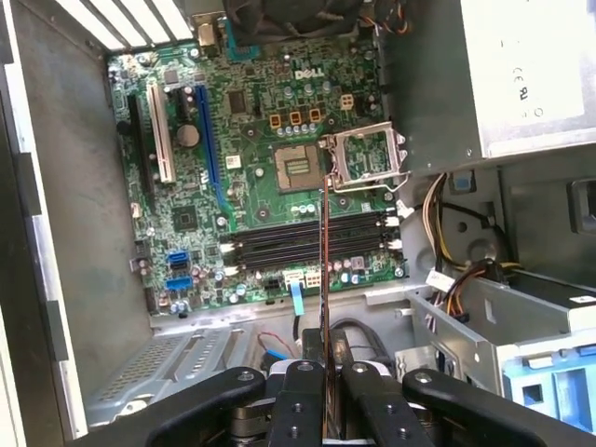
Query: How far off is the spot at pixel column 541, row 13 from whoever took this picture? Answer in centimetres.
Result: 20.0 cm.
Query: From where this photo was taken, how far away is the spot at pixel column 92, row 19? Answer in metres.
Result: Maybe 0.280 m.
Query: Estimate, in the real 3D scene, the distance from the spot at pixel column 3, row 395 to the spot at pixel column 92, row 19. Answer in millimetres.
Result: Around 263 mm, point to point.
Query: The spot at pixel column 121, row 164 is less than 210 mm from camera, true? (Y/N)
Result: N
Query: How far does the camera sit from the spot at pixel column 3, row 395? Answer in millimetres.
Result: Depth: 181 mm.
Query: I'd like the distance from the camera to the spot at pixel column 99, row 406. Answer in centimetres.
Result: The camera is 21.9 cm from the spot at pixel column 99, row 406.
